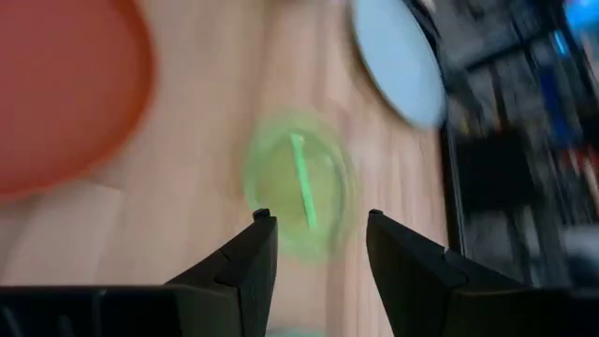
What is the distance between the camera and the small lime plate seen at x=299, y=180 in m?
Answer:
0.320 m
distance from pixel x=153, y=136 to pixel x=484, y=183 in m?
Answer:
2.585 m
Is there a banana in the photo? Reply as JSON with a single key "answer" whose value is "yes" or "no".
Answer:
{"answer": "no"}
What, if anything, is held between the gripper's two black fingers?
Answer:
The gripper isn't holding anything; its fingers are open.
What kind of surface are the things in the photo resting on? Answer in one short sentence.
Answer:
They are on a light brown surface that looks like wood.
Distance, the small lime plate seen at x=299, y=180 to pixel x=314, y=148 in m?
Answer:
0.047 m
